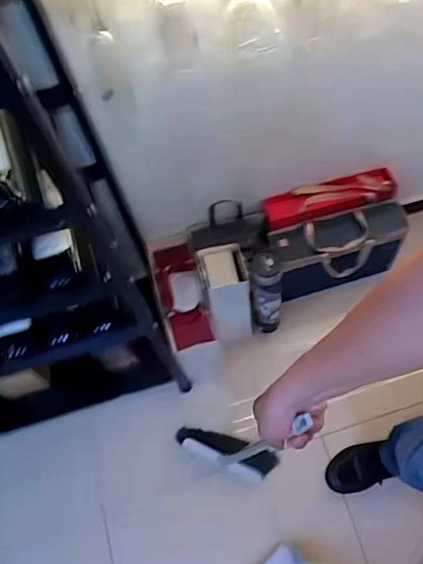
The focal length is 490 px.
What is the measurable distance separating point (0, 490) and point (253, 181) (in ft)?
3.553

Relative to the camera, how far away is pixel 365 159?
122.6 centimetres

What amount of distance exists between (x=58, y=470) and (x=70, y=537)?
185mm

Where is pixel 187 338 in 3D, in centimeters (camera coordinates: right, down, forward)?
(-4.9, 14.0, 119.5)

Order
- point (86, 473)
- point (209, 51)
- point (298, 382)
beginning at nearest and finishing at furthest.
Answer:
point (298, 382) → point (209, 51) → point (86, 473)

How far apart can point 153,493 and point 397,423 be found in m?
0.666

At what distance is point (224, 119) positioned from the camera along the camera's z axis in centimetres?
102.6

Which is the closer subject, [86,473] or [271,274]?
[271,274]

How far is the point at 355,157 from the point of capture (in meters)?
1.208

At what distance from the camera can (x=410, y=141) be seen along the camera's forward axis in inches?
45.37

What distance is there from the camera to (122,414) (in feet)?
4.564

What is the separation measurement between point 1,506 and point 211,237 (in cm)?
93.1

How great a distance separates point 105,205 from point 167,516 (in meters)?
0.813

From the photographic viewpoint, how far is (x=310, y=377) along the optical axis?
0.516 m

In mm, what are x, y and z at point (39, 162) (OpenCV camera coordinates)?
(-198, -140, 609)

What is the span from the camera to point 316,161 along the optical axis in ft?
4.012

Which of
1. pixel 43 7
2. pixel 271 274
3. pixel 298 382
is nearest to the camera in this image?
pixel 298 382

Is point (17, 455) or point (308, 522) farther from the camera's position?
point (17, 455)

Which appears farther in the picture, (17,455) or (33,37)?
(17,455)

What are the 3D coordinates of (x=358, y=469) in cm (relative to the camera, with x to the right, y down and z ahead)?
(38.8, 48.9, 121.5)

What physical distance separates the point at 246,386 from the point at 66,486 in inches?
22.49

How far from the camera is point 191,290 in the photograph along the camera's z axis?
1284mm

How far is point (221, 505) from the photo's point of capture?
1314 mm
